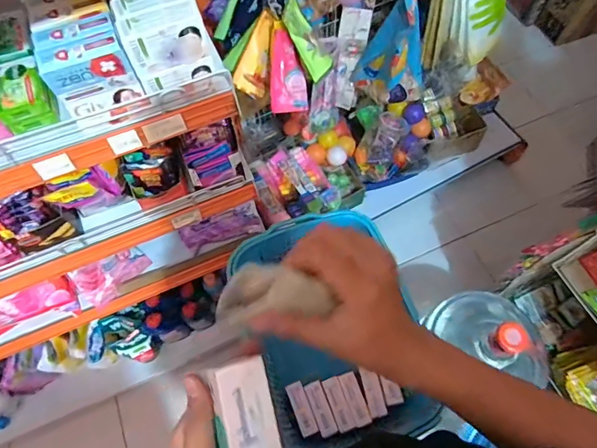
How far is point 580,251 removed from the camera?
0.84m

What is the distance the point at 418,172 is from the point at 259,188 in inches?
19.39

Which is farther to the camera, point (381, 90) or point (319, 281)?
point (381, 90)

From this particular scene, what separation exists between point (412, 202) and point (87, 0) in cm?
113.0

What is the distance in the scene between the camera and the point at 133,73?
50.4 centimetres

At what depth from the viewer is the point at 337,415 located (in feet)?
2.67

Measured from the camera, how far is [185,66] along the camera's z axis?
0.52 meters

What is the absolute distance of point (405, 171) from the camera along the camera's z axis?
1.34 m

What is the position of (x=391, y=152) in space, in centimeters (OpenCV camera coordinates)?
(29.0, -22.6, 135.0)

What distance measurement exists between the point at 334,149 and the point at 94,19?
2.923 ft

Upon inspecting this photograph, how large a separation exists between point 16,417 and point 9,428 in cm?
3.0

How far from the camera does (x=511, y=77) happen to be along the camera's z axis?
236.2 cm

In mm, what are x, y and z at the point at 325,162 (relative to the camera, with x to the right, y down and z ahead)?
(83, -191, 1320)

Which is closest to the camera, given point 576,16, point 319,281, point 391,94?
point 319,281

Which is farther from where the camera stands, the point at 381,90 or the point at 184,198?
the point at 381,90

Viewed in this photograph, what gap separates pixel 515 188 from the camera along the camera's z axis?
69.96 inches

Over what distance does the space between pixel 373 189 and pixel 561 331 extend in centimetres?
61.3

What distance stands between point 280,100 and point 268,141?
1.879 ft

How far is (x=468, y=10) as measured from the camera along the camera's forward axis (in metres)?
1.18

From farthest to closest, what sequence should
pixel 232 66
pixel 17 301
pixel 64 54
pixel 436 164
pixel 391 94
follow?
1. pixel 436 164
2. pixel 391 94
3. pixel 17 301
4. pixel 232 66
5. pixel 64 54

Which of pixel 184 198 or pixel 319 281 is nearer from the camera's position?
pixel 319 281

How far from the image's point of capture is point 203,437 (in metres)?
0.28

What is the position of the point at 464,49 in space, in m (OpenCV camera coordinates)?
(0.491, -0.520, 1.265)
